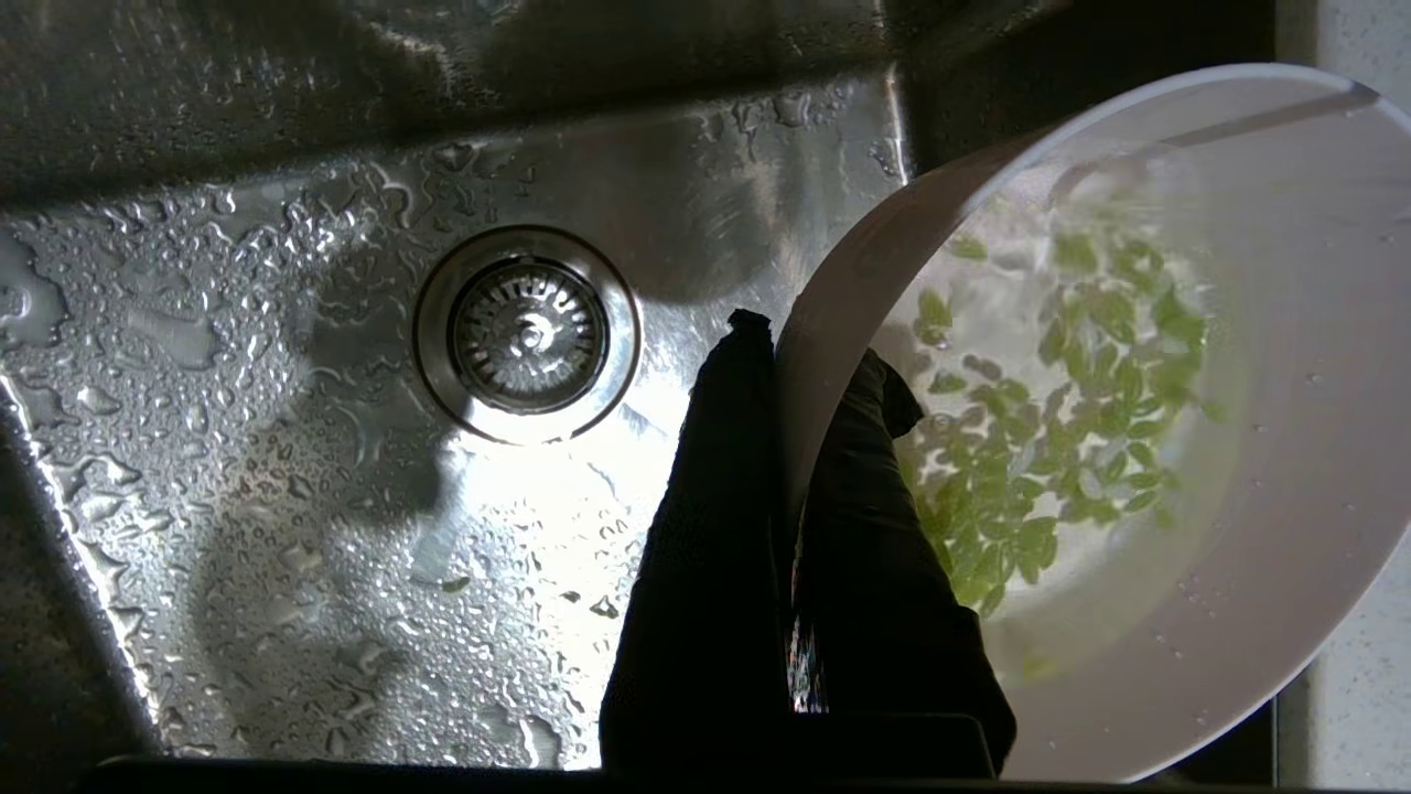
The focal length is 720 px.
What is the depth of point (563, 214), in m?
0.367
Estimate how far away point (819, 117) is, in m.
0.387
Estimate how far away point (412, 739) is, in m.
0.408
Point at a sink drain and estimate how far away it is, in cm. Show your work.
Position in the image: (526, 315)
Edge pixels: (415, 335), (637, 335)
Apparent size = 637 - 415 = 222 px
Physical size ≈ 11.4 cm
Depth = focal length * physical size / apparent size = 720 * 11.4 / 222 = 37.0 cm
